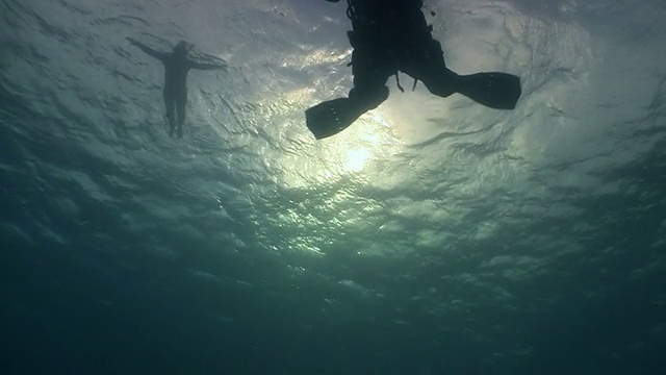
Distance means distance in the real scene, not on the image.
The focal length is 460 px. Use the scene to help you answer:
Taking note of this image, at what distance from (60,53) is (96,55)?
3.29 ft

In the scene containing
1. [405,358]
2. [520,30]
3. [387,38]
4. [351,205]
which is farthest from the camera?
[405,358]

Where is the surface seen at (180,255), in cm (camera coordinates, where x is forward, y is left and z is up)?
(2167, 723, -323)

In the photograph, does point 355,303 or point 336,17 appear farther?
point 355,303

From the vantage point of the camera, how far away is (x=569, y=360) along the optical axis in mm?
25438

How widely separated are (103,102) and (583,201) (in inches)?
591

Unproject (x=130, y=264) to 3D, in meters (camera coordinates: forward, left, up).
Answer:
(23.09, 10.23, -3.86)

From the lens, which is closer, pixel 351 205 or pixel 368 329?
pixel 351 205

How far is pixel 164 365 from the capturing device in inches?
1459

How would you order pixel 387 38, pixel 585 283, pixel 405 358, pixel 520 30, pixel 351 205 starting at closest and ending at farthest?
1. pixel 387 38
2. pixel 520 30
3. pixel 351 205
4. pixel 585 283
5. pixel 405 358

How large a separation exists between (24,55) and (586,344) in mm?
26605

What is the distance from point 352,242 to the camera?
18.0 metres

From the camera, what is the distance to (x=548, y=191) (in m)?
13.9

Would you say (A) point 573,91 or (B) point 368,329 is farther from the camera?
(B) point 368,329

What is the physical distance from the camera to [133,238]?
68.5 feet

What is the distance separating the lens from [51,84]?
43.7 feet

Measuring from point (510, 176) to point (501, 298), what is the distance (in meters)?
8.95

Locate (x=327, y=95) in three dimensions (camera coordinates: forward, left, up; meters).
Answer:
(11.41, 0.14, 2.30)

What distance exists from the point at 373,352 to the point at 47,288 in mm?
19931

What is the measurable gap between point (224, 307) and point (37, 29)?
18.2 metres

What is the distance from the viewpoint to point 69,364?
4194 centimetres

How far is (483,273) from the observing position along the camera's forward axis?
61.4 feet

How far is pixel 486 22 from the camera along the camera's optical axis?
30.3 feet
